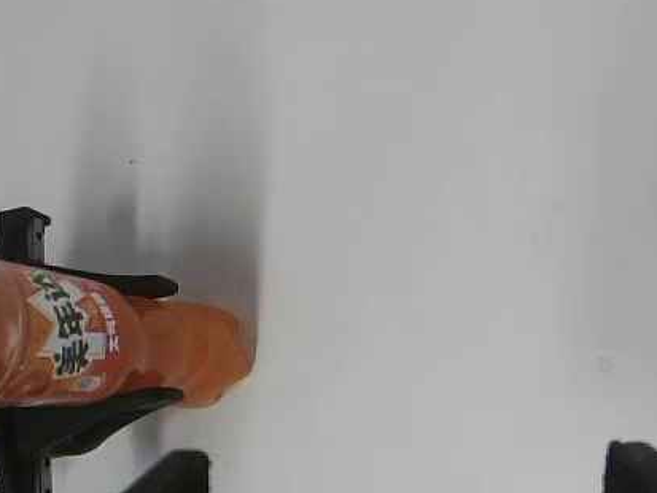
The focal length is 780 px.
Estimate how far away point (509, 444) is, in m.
0.41
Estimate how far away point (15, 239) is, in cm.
41.8
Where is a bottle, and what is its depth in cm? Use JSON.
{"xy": [3, 333], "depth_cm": 29.9}
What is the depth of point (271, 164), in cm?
46.9
